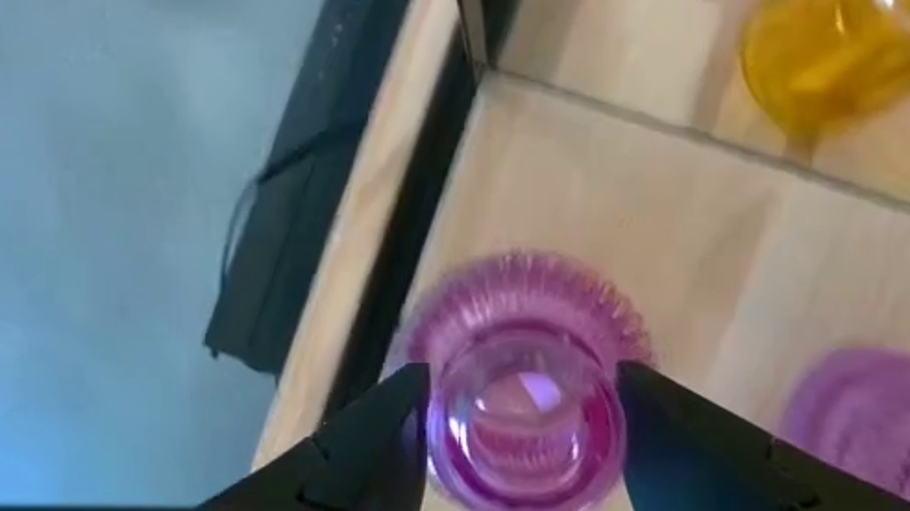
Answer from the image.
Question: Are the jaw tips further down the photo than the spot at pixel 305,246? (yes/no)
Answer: Yes.

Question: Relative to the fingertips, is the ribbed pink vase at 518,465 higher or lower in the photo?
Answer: Lower.

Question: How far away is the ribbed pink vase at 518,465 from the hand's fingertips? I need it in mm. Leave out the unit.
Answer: 19

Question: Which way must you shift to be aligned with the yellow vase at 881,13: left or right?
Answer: right

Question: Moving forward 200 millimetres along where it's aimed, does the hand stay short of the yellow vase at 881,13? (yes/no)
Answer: No.

